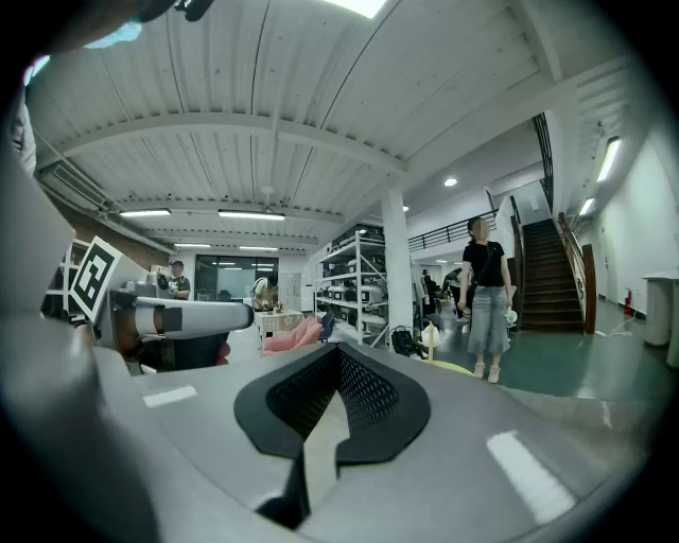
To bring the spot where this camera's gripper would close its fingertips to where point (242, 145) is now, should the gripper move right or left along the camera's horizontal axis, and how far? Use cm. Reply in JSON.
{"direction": "left", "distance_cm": 111.6}

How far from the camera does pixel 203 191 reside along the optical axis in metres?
2.10

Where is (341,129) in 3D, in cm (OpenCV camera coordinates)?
(1.2, -141.6, 136.5)

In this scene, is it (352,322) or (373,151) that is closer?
(373,151)

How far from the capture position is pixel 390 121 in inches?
48.50

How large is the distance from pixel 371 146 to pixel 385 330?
231.8 cm

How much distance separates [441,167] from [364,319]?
83.15 inches

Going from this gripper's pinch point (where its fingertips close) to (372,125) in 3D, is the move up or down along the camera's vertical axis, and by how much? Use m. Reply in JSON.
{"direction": "up", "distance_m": 1.484}

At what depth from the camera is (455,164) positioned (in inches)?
167.25

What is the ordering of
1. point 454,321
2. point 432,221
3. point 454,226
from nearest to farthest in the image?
point 454,321 < point 454,226 < point 432,221

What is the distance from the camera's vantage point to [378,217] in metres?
6.25

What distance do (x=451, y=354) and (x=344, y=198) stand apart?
2982mm

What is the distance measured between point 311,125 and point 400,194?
4.915ft

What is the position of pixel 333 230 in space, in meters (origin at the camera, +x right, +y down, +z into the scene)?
(-0.159, -0.908, 4.020)

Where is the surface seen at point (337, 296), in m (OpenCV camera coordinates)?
(-0.033, 0.503, 2.626)

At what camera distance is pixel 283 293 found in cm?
550.8

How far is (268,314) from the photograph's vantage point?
2.72 m

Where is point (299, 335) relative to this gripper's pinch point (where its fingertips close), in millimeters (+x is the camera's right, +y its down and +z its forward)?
(-501, 827, 1792)

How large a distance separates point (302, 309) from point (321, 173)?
467.6cm

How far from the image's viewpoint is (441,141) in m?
1.31

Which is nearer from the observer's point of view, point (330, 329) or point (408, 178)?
point (408, 178)

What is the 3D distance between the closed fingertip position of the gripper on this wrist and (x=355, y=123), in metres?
1.90

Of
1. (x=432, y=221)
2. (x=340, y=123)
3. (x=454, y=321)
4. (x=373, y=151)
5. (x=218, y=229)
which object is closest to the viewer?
(x=340, y=123)

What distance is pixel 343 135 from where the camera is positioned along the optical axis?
143.0 cm

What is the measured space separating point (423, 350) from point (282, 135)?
2.61 meters

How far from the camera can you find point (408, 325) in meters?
1.92

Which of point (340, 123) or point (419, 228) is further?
point (419, 228)
